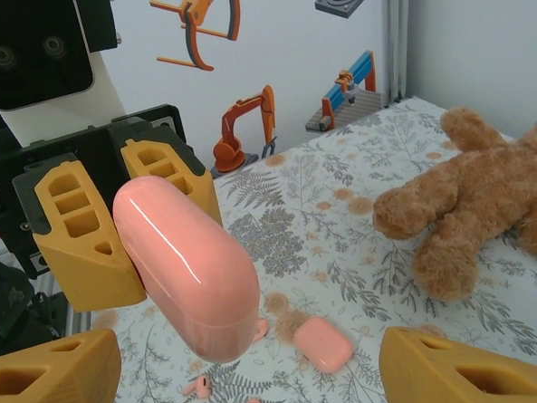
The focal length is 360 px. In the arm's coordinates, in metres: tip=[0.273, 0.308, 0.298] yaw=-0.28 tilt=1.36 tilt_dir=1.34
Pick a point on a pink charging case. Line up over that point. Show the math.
Pink charging case: pixel (188, 272)
Spot straight below the gripper: (250, 346)
Offset right in the picture ≈ -0.011 m
Offset up in the picture ≈ 0.009 m
Picture right, in the arm's axes = (cos(yaw), sin(yaw)) = (cos(-0.28), sin(-0.28)) = (0.961, -0.276)
Picture up, in the arm's axes = (-sin(yaw), cos(yaw)) = (0.276, 0.961)
Move = offset right · picture right + offset up · picture up = -0.011 · (0.961, -0.276) + 0.009 · (0.276, 0.961) = (-0.008, 0.012) m
Goal = tip + move = (0.273, 0.308) + (-0.008, 0.012) = (0.265, 0.320) m
Distance to move = √((-0.008)² + 0.012²) = 0.014 m
Lined up before moving (within 0.02 m)? 0.014 < 0.02, so yes
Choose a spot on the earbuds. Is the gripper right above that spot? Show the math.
Earbuds: pixel (197, 388)
Spot straight below the gripper: (250, 346)
Offset right in the picture ≈ -0.124 m
Offset up in the picture ≈ 0.129 m, after correcting for the viewing angle (in raw pixels, the point is below the landing spot)
Picture right, in the arm's axes = (cos(yaw), sin(yaw)) = (cos(-0.28), sin(-0.28)) = (0.961, -0.276)
Picture up, in the arm's axes = (-sin(yaw), cos(yaw)) = (0.276, 0.961)
Move = offset right · picture right + offset up · picture up = -0.124 · (0.961, -0.276) + 0.129 · (0.276, 0.961) = (-0.084, 0.158) m
Goal = tip + move = (0.273, 0.308) + (-0.084, 0.158) = (0.189, 0.466) m
Distance to move = √((-0.084)² + 0.158²) = 0.179 m
Lined up (within 0.02 m)? 0.179 ≥ 0.02, so no
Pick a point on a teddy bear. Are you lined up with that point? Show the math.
Teddy bear: pixel (465, 217)
Spot straight below the gripper: (250, 346)
Offset right in the picture ≈ 0.190 m
Offset up in the picture ≈ 0.248 m
Picture right, in the arm's axes = (cos(yaw), sin(yaw)) = (cos(-0.28), sin(-0.28)) = (0.961, -0.276)
Picture up, in the arm's axes = (-sin(yaw), cos(yaw)) = (0.276, 0.961)
Move = offset right · picture right + offset up · picture up = 0.190 · (0.961, -0.276) + 0.248 · (0.276, 0.961) = (0.251, 0.186) m
Goal = tip + move = (0.273, 0.308) + (0.251, 0.186) = (0.524, 0.494) m
Distance to move = √(0.251² + 0.186²) = 0.312 m
Lined up (within 0.02 m)? 0.312 ≥ 0.02, so no
